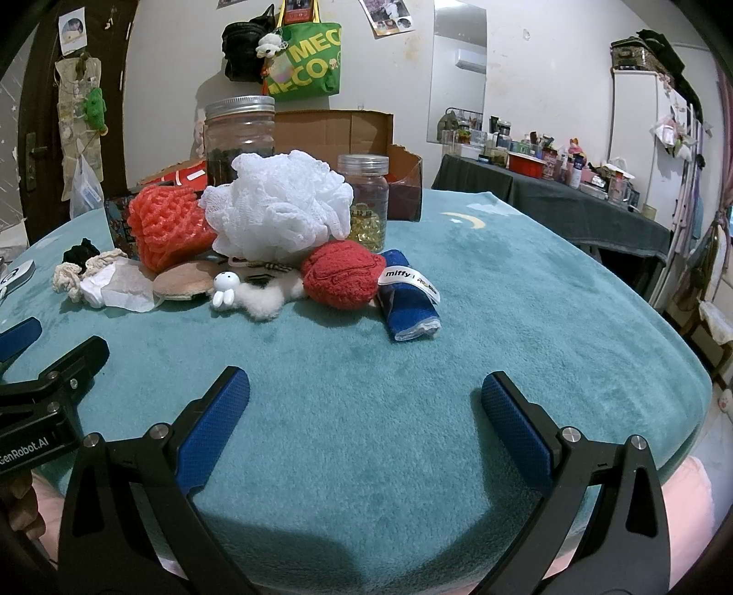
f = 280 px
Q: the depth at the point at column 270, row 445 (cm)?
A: ~8.5 cm
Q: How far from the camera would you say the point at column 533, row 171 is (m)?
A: ~0.902 m
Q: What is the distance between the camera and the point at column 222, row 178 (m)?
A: ~0.177 m
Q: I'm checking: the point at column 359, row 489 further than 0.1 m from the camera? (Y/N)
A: N
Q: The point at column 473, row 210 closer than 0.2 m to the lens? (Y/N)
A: N
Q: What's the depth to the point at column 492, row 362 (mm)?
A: ~124 mm
